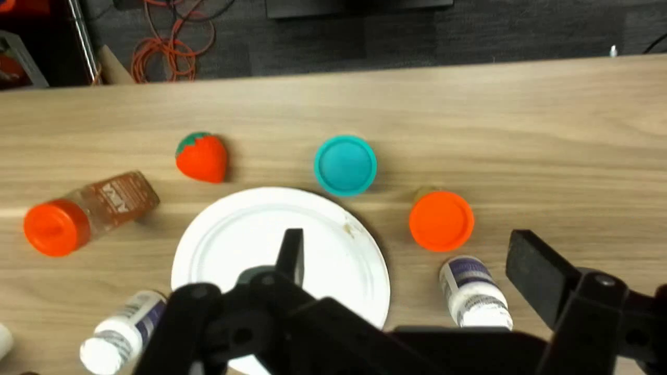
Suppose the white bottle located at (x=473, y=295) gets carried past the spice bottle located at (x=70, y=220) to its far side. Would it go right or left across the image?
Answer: Left.
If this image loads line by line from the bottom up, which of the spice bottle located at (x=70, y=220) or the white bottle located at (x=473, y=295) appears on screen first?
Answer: The white bottle.
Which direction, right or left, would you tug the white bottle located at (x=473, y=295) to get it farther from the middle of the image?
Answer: Right.
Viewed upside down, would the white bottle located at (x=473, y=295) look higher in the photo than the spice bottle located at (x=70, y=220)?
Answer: Yes.
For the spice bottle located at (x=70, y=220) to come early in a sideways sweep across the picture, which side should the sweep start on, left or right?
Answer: Left.
